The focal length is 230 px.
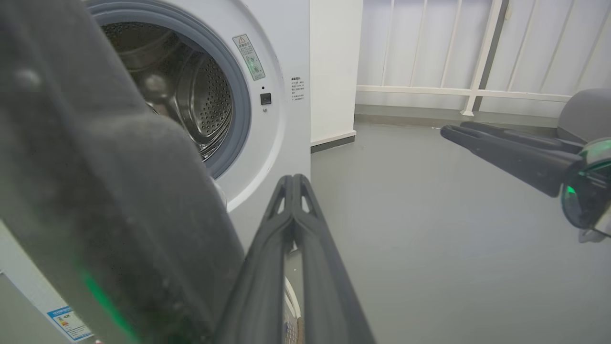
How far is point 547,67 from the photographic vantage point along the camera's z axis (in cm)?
120.0

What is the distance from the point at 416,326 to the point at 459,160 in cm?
93.0

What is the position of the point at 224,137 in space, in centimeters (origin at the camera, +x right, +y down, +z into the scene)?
(-16.9, -5.9, 49.5)

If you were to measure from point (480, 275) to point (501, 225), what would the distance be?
0.27 m

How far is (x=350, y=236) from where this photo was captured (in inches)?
30.12

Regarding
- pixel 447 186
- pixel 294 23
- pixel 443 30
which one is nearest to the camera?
pixel 294 23

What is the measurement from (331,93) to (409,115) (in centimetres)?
68.4

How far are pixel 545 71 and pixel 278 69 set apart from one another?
1626 mm

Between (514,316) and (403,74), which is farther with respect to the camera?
(403,74)

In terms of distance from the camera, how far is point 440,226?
79.2 centimetres

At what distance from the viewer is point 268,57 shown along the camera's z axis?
0.44 metres

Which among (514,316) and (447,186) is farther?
(447,186)

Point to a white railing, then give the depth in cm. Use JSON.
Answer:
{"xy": [478, 91], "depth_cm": 135.8}

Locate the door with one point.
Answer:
(95, 191)

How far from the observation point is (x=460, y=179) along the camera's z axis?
3.374 feet

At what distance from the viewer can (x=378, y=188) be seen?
3.236 feet

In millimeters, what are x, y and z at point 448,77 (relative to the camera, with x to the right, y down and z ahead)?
(895, -542, 1410)

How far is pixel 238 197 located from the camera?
0.54 metres

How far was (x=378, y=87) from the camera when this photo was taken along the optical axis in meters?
1.61
